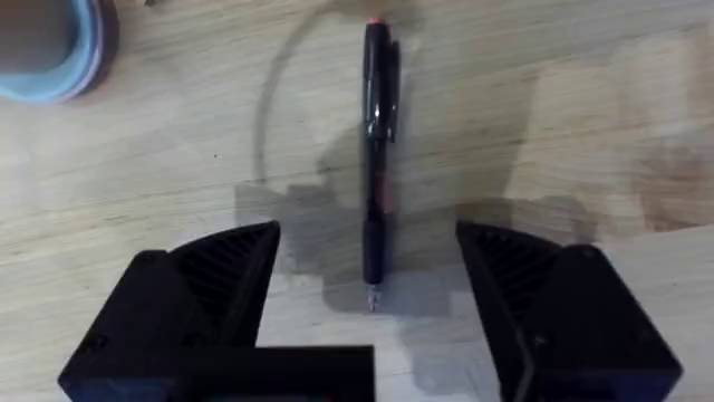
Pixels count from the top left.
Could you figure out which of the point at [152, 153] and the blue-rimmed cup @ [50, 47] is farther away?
The point at [152, 153]
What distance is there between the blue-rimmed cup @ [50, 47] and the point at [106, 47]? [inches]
0.9 in
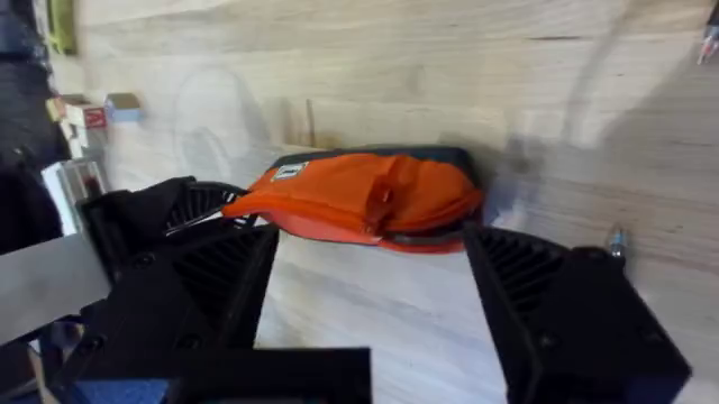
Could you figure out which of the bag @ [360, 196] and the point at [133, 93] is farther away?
The point at [133, 93]
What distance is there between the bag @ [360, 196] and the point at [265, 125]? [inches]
8.2 in
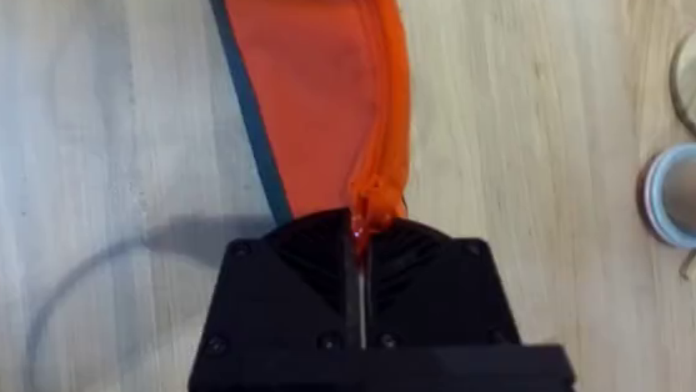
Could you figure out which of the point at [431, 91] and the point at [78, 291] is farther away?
The point at [431, 91]
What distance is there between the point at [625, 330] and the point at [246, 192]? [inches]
11.9 in
